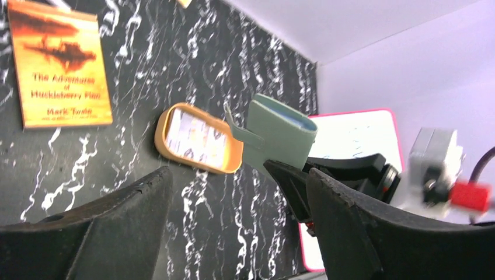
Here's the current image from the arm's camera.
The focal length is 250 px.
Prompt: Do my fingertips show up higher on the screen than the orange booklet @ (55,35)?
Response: no

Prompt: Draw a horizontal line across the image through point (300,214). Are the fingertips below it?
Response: no

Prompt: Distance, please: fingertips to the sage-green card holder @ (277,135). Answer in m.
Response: 0.124 m

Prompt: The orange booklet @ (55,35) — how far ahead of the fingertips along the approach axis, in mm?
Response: 268 mm

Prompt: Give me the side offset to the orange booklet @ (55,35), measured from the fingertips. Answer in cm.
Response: 26.9 cm to the left

